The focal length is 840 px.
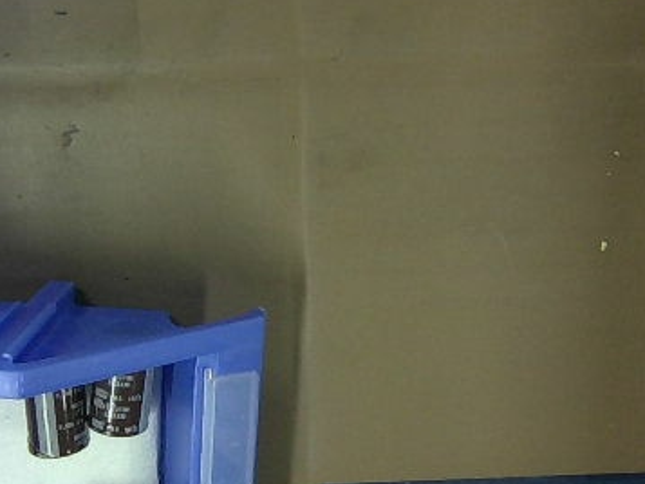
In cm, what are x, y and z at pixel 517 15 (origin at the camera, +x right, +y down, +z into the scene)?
(9.9, -11.6, 43.2)

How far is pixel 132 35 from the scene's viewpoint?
1.378 feet

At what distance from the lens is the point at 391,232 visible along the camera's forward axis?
1.481 ft

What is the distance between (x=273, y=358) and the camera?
1.514 ft

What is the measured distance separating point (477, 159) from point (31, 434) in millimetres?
270

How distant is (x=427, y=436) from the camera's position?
1.567 ft

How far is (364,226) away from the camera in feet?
1.475

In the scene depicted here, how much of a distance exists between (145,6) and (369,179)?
146 mm

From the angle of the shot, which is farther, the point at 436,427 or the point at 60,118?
the point at 436,427

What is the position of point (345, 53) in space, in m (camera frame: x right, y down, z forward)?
(0.012, -0.097, 0.430)

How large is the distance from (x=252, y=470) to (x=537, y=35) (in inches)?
10.28

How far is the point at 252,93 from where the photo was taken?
0.431 meters

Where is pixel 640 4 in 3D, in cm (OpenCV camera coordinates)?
(16.1, -12.1, 43.6)

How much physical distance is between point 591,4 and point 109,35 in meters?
0.246

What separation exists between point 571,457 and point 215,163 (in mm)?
262

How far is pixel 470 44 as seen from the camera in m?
0.433

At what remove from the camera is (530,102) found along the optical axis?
44.2cm

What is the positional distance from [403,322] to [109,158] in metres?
0.182

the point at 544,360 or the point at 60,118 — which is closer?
the point at 60,118

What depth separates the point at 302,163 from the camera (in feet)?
1.443
